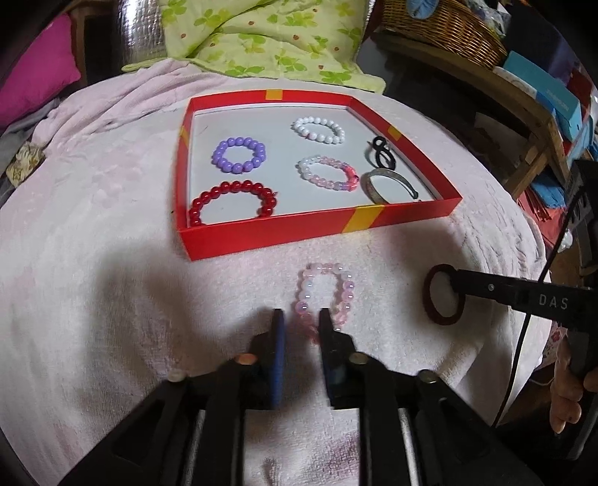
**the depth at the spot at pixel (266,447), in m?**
0.089 m

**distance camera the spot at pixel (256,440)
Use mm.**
90 mm

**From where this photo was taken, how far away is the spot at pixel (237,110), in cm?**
27.3 cm

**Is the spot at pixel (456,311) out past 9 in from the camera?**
nope

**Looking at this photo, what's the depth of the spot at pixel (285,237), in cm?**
15.3 cm

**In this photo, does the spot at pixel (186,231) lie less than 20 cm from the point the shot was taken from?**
yep

